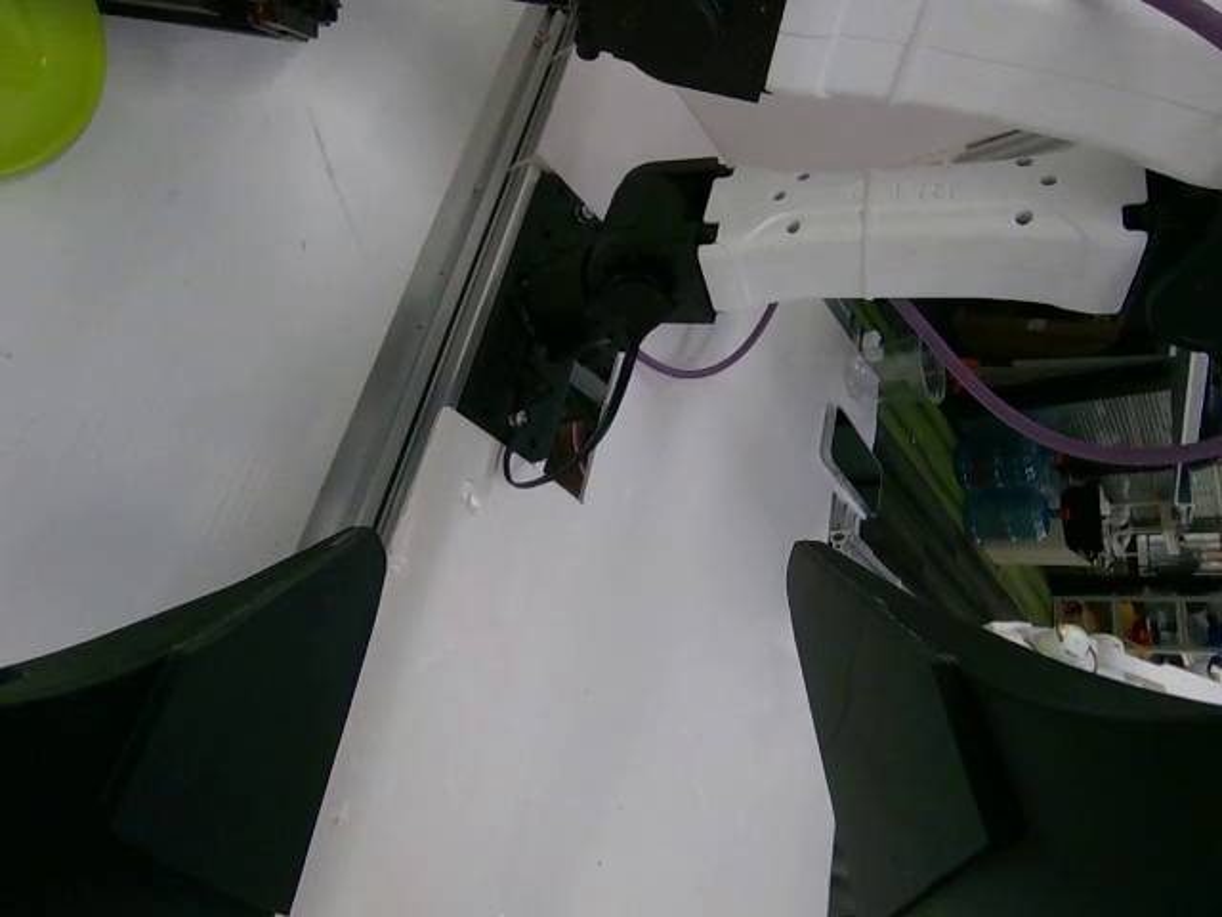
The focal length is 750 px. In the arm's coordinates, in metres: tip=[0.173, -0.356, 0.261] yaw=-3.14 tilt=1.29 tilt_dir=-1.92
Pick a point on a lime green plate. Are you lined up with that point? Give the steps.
Lime green plate: at (52, 42)
Where the gripper would land, going straight down: (141, 596)
Offset right in the image ≈ -0.068 m
Offset up in the image ≈ 0.212 m
Image right, in the arm's axes = (cos(yaw), sin(yaw)) = (cos(-3.14), sin(-3.14)) = (-1.000, -0.002)
Image up, in the arm's axes = (-sin(yaw), cos(yaw)) = (0.002, -1.000)
Move = offset right * image right + offset up * image up = -0.068 * (-1.000, -0.002) + 0.212 * (0.002, -1.000) = (0.068, -0.212) m
Target = tip + move = (0.173, -0.356) + (0.068, -0.212) = (0.241, -0.568) m
Length of the move = sqrt(0.068^2 + (-0.212)^2) = 0.223 m
Lined up (within 0.02 m)? 0.223 >= 0.02, so no
